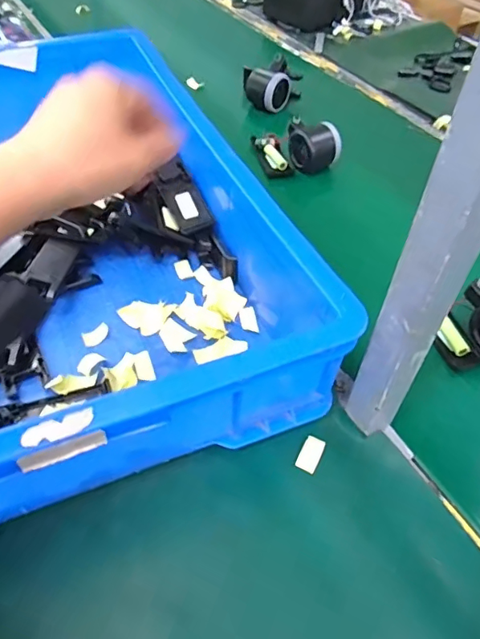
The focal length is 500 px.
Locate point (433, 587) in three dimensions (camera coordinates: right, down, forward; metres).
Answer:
(0.143, 0.198, 0.370)

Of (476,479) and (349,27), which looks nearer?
(476,479)

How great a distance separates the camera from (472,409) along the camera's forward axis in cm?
82.2

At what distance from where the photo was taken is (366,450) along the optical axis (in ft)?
1.39

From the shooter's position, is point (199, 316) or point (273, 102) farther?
point (273, 102)

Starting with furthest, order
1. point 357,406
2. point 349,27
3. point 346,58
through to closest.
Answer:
1. point 349,27
2. point 346,58
3. point 357,406

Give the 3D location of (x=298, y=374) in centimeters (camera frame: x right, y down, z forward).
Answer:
(4.4, 4.2, 38.1)

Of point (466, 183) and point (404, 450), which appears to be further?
point (404, 450)

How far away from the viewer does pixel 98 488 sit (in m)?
0.39

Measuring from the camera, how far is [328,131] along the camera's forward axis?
696mm

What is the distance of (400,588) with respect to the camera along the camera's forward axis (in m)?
0.38

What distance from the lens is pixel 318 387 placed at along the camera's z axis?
0.42m

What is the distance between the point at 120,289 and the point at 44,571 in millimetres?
274

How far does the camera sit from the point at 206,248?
0.53 metres

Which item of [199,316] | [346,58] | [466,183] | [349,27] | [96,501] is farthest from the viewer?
[349,27]

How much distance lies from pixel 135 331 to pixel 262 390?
0.558ft

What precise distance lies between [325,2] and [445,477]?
0.96 metres

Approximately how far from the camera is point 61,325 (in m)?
0.50

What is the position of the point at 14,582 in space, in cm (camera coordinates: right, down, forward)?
(-15.6, 18.2, 34.5)

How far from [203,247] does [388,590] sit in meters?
0.35

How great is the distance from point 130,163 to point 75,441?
0.16 meters

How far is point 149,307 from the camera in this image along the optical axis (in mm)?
502

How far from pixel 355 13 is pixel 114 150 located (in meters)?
1.05
